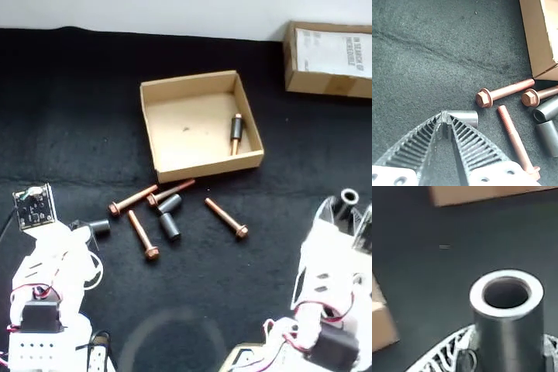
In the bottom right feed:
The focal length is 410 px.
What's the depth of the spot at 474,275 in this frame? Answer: 35 centimeters
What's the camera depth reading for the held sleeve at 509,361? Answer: 11 centimeters
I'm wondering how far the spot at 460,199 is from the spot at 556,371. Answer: 33 centimeters
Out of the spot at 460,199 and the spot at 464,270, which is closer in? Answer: The spot at 464,270
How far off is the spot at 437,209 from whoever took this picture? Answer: 42 centimeters
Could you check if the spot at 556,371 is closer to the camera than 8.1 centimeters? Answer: No
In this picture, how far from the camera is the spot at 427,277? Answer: 35 centimeters
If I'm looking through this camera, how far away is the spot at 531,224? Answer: 39 centimeters
